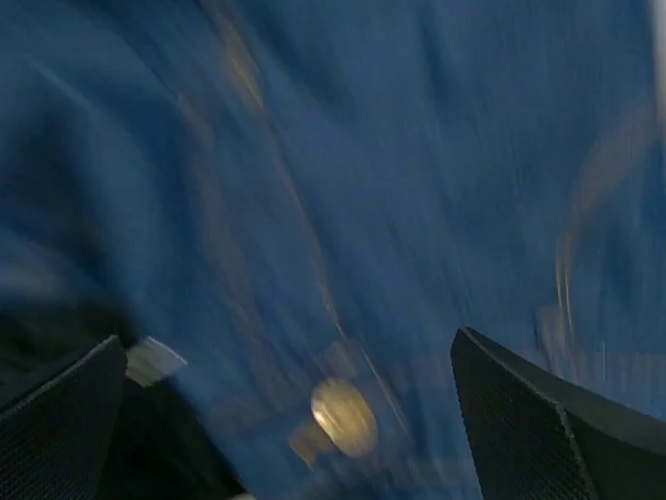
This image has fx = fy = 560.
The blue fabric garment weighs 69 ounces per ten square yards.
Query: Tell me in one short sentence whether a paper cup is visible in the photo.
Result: No, there is no paper cup visible.
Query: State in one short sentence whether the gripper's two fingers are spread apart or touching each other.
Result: The gripper's two fingers are spread apart.
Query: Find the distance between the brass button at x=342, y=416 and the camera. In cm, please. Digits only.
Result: 22.5
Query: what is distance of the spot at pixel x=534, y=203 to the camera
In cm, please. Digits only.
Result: 24.1
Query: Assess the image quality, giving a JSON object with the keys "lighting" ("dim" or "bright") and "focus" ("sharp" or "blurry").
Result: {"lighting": "dim", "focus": "blurry"}
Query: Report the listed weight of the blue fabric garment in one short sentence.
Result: The blue fabric garment's listed weight is 69 ounces per ten square yards.
